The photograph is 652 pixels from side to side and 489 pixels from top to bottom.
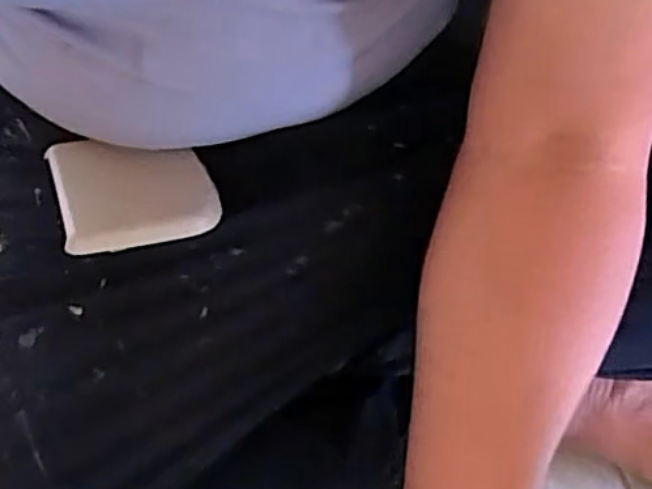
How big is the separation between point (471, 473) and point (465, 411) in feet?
0.100

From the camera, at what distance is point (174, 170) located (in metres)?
0.414

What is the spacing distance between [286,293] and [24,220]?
15.7cm

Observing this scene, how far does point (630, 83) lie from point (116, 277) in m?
0.274

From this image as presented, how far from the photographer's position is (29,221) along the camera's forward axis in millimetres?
415

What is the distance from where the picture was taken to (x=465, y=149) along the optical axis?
389mm

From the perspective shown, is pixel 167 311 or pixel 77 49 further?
pixel 167 311

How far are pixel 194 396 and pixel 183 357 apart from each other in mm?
21

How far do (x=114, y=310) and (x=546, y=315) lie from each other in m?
0.222

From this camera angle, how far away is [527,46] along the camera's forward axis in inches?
13.00

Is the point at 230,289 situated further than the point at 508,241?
Yes

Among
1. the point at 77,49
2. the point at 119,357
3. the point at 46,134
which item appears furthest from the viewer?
the point at 46,134

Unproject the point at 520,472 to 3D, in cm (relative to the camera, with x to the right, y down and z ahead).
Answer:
(9.5, 11.2, 36.2)

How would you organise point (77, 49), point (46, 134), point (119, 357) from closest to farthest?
point (77, 49) → point (119, 357) → point (46, 134)

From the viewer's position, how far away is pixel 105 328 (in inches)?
15.17

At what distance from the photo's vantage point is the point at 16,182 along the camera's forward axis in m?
0.428

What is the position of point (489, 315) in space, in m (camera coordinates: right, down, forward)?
(0.080, 0.035, 0.361)

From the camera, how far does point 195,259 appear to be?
40.3cm

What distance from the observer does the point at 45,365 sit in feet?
1.232

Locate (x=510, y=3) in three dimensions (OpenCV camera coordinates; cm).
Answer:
(8.2, -10.8, 33.1)

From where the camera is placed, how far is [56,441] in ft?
1.179

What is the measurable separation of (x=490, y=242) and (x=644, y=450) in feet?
0.682
